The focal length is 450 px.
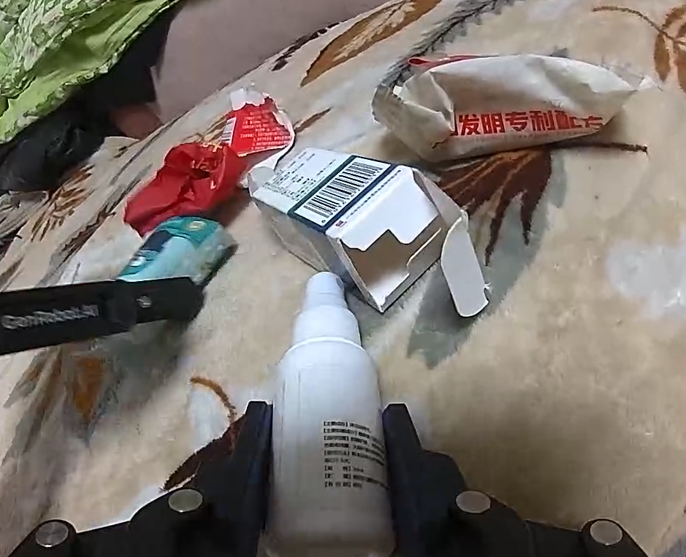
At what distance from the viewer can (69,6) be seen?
447mm

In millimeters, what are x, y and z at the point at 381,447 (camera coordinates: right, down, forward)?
(10, 41, 103)

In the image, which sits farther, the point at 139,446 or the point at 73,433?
the point at 73,433

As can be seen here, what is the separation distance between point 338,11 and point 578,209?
470 millimetres

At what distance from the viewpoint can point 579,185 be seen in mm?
143

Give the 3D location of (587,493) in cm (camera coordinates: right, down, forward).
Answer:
(5.7, 4.8, 8.3)

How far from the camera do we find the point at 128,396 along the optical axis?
196 millimetres

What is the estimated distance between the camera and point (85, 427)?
195mm

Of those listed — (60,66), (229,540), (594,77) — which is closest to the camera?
(229,540)

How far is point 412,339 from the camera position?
5.48 inches

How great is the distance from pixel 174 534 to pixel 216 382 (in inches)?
4.29

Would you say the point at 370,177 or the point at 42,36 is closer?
the point at 370,177

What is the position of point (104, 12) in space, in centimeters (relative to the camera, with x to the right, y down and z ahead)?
(-31.6, -36.7, 46.8)

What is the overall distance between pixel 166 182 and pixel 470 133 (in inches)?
6.78

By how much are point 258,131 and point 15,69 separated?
1.893ft

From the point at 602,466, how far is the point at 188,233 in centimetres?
20.3

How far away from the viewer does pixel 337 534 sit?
8.4cm

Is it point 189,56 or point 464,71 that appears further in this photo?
point 189,56

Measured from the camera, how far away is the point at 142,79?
55.2cm

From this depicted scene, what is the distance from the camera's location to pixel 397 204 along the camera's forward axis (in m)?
0.14

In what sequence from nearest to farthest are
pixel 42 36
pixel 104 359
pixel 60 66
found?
pixel 104 359, pixel 42 36, pixel 60 66

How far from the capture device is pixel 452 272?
127 millimetres

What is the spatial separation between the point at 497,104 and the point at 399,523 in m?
0.15
